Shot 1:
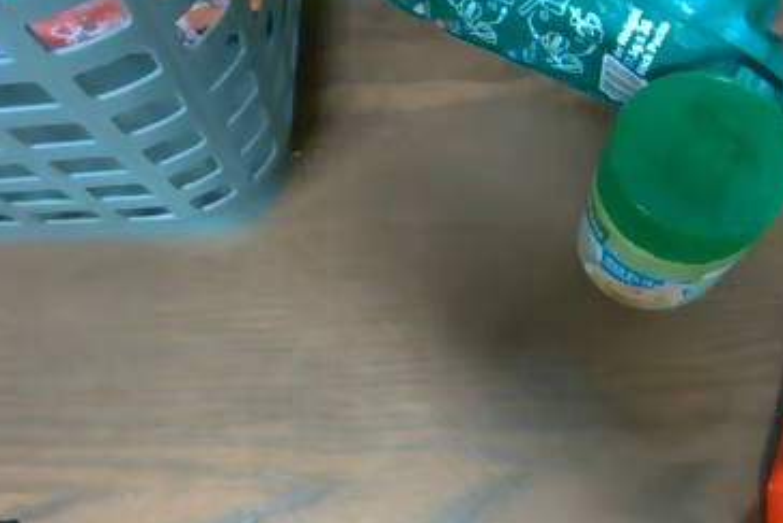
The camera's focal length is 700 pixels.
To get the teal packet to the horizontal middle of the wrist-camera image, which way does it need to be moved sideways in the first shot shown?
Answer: Left.
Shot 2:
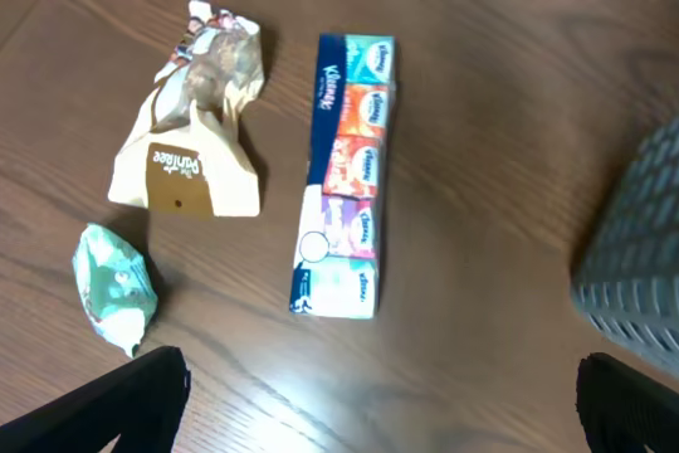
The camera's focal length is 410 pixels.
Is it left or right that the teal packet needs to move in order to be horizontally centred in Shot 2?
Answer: Right.
